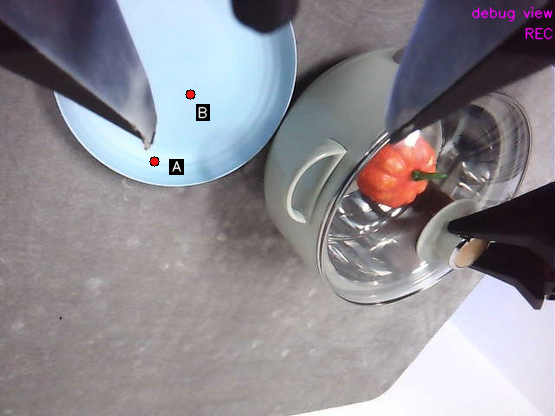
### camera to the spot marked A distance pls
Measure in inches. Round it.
14 in

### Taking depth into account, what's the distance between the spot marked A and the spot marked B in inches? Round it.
3 in

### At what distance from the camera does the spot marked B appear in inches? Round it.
14 in

